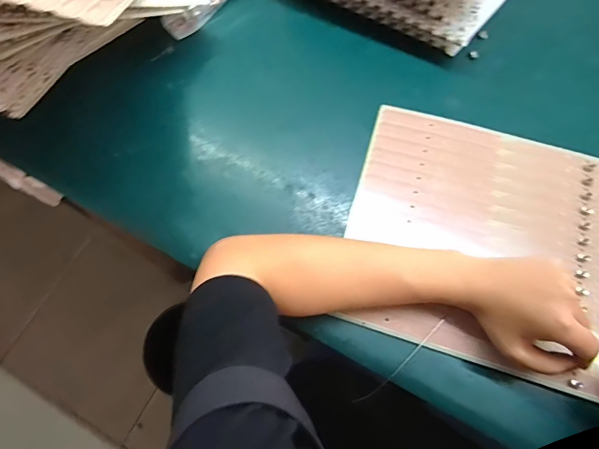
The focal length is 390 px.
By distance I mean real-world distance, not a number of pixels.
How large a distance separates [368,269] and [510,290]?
0.372 feet

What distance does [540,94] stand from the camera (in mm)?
493

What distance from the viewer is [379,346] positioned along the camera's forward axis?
1.199 feet

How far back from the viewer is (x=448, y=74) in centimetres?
49.1

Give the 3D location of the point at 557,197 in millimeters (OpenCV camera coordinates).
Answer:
(270, -28, 428)

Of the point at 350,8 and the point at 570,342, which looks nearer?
the point at 570,342

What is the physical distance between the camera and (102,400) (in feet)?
3.427

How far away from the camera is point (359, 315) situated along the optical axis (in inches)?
14.61

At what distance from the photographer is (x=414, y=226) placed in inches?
16.03

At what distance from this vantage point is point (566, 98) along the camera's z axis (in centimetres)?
48.7

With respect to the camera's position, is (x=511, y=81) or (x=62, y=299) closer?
(x=511, y=81)

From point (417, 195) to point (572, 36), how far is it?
0.982 ft

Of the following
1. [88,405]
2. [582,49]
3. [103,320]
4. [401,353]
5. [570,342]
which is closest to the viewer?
[570,342]

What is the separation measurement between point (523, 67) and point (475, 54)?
0.198ft

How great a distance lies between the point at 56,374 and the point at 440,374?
1.040 m

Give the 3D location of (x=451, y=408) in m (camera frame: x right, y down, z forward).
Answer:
(0.133, 0.162, 0.352)

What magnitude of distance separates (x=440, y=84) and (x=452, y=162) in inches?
4.68

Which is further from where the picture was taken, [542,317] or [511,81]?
[511,81]

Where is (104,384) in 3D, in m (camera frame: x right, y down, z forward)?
(-0.550, 0.450, 1.066)

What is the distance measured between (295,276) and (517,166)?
0.280 metres

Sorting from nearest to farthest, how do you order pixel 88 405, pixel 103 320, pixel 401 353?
pixel 401 353
pixel 88 405
pixel 103 320

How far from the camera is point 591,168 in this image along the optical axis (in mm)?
435

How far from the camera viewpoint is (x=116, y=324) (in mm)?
1156
